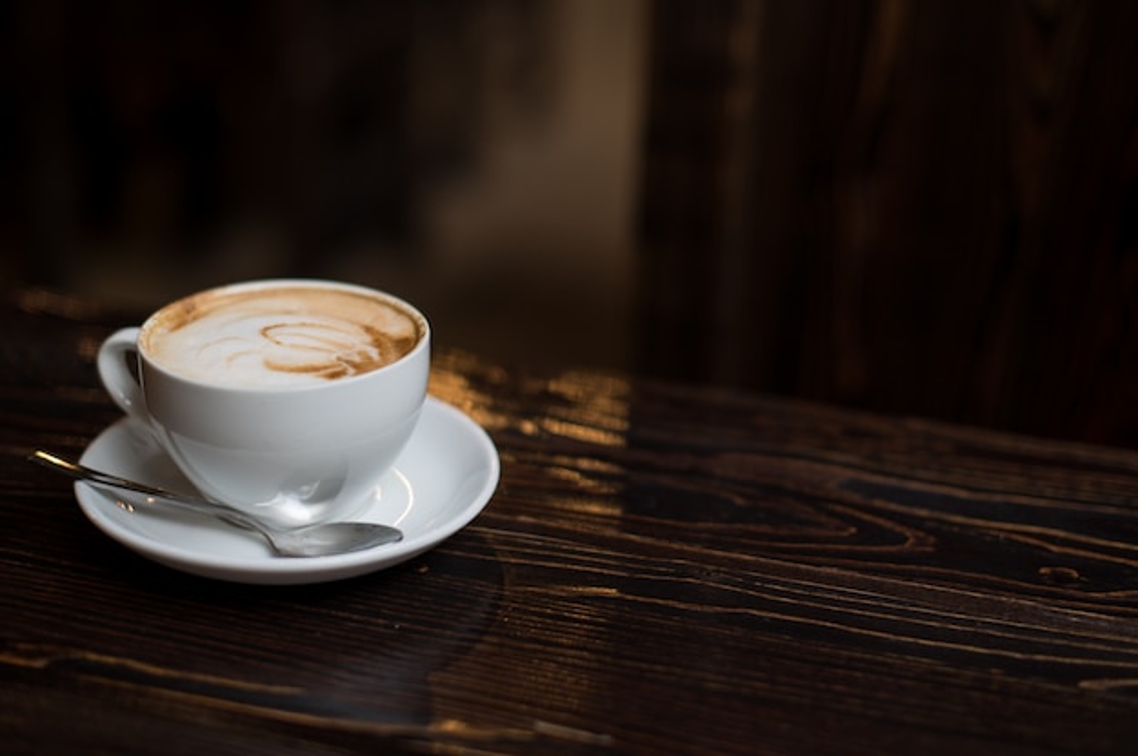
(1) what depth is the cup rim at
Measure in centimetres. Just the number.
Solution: 71.6
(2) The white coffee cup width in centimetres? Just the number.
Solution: 11.0
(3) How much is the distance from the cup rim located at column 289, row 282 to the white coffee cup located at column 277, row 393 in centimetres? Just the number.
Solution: 10.6
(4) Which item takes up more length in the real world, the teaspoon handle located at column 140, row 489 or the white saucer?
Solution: white saucer
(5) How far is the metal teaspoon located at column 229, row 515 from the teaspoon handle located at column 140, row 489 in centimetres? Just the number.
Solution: 3.2
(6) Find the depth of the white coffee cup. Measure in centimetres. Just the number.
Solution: 61.9
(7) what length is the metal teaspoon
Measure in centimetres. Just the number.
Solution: 12.8
